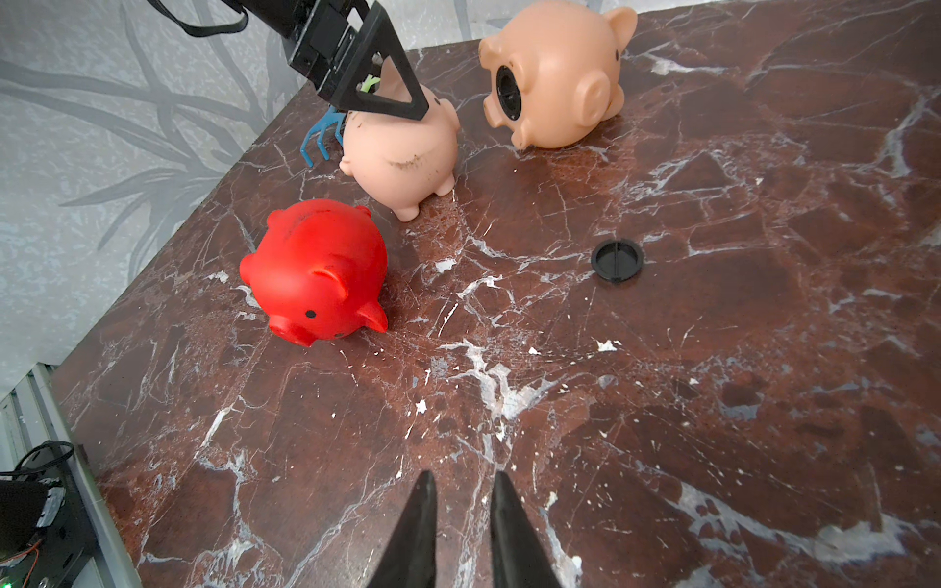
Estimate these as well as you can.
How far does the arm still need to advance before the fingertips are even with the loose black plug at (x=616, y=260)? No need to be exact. Approximately 7 inches.
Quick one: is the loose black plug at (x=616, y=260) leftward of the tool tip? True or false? false
